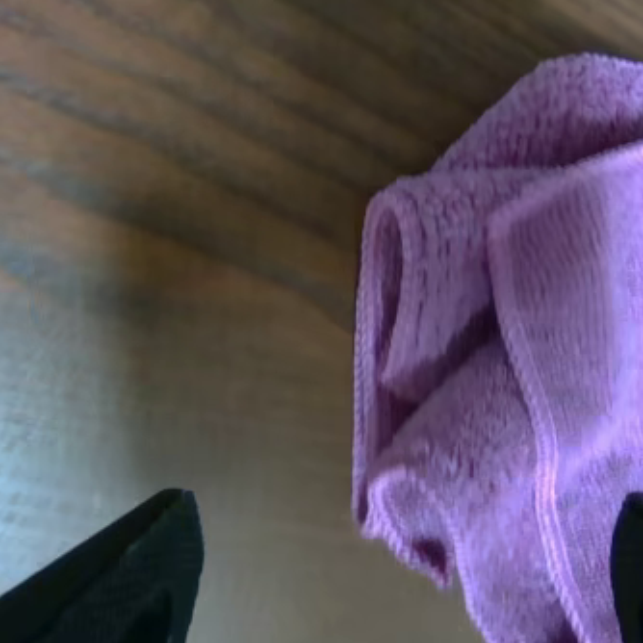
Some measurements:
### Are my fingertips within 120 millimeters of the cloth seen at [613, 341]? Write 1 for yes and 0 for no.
1

